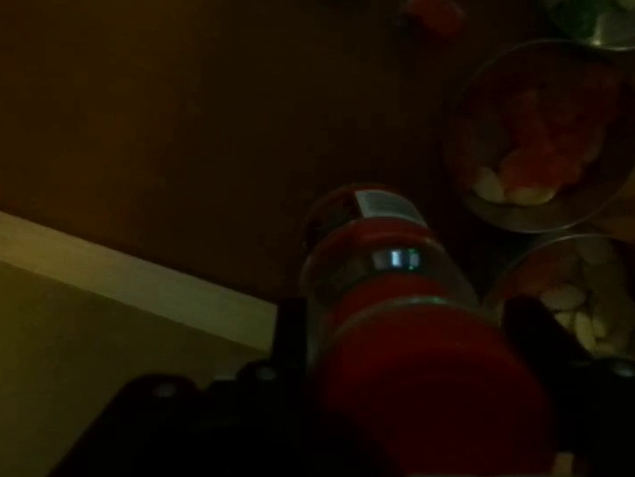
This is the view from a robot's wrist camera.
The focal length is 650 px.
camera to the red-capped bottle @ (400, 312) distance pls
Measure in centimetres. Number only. 13.5
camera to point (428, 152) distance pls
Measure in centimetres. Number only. 27.8
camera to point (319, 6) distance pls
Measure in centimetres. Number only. 26.1
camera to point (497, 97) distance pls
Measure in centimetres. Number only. 26.0
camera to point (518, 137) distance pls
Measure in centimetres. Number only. 26.6
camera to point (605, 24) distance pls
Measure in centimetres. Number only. 24.8
